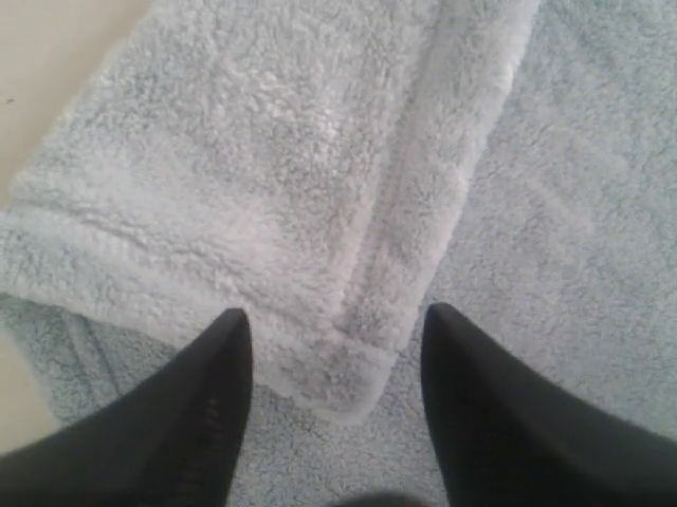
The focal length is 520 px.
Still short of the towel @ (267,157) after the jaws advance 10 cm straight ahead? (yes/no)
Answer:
no
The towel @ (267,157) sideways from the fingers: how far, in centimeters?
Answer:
left 2.1
